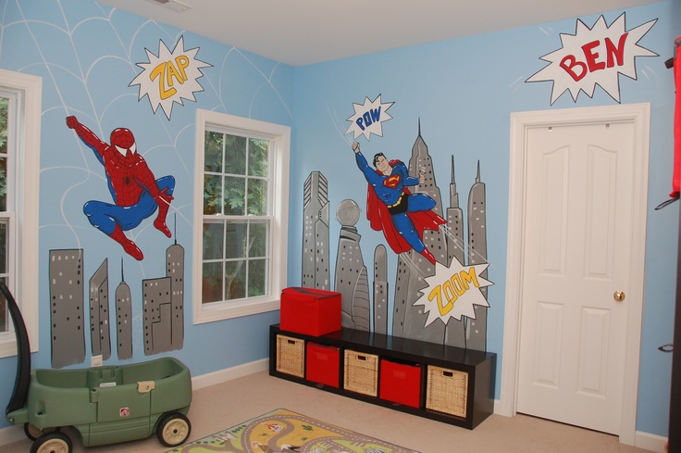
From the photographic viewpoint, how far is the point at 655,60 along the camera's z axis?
10.6 feet

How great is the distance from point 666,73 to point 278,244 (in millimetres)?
3037

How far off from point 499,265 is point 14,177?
306 centimetres

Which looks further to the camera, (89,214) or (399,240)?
(399,240)

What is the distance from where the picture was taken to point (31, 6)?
10.3ft

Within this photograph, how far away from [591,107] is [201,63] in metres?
2.68

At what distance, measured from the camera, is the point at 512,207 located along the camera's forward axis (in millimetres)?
3707

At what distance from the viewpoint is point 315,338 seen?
4215 mm

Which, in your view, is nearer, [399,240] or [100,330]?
[100,330]

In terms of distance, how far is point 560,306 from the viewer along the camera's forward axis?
3.62m

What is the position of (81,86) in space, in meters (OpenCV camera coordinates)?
(-1.58, -0.86, 3.41)

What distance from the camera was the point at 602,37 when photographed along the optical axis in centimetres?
338

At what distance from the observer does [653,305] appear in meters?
3.22

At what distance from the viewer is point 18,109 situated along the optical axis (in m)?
3.21

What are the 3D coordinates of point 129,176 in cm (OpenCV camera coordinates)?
(-140, -33, 368)

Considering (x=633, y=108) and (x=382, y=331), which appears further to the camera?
(x=382, y=331)

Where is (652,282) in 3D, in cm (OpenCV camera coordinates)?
(181, 32, 322)

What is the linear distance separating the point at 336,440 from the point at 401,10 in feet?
8.64

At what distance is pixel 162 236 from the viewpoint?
153 inches

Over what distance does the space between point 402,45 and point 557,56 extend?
44.7 inches

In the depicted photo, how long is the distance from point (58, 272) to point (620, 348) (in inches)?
135
